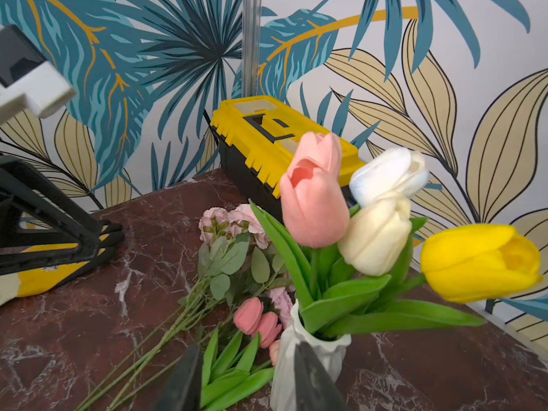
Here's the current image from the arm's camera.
Compute the norm of the vector from the point at (195, 231) to the point at (495, 374). Use mm.
Answer: 524
Compute the norm of the vector from the point at (452, 288) to the point at (163, 243). Use mm.
Answer: 494
Compute the norm of the vector from the point at (395, 273) to the point at (506, 215). Use mm.
Answer: 396
What's the depth to the point at (395, 273), in mm?
Answer: 177
